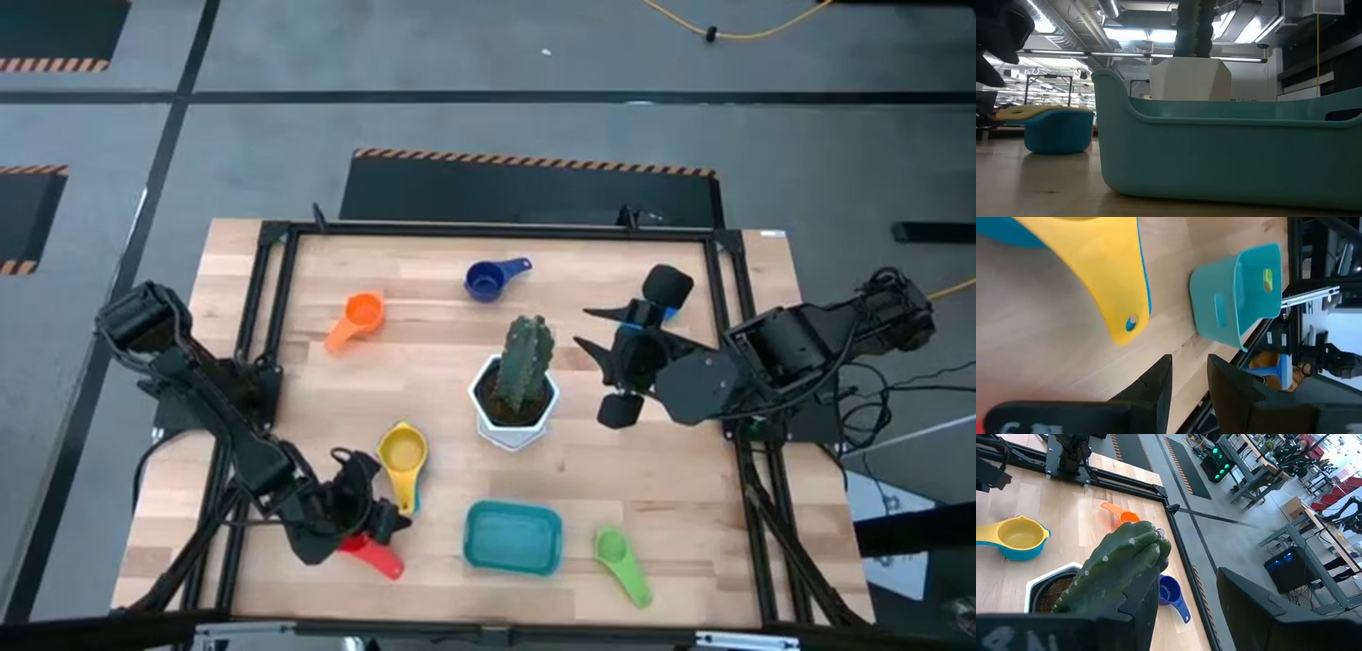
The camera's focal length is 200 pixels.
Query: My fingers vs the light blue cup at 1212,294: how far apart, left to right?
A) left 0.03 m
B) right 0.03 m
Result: B) right 0.03 m
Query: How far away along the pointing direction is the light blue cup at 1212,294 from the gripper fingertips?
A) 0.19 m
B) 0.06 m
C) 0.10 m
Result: C) 0.10 m
